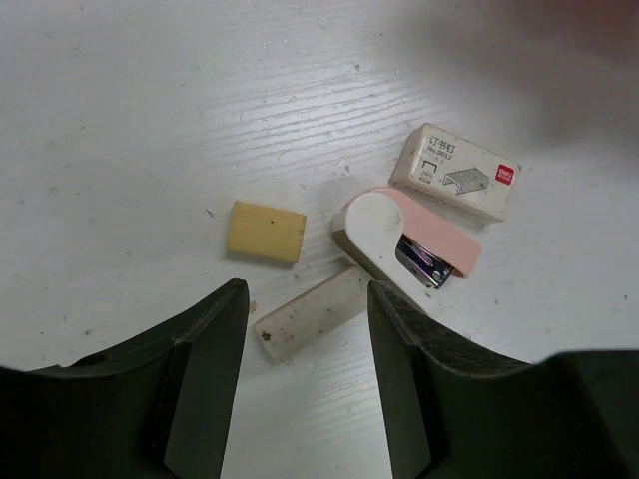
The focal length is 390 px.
> If sunlight bounced off a mirror at the yellow eraser seen at 267,232 and landed on the pink-and-white stapler seen at 404,239, which way in the frame would the reflected light travel, left or right?
right
> If a tool sweeps the yellow eraser seen at 267,232 rightward in the camera image, does the yellow eraser seen at 267,232 get closer to the pink-and-white stapler seen at 404,239?
yes
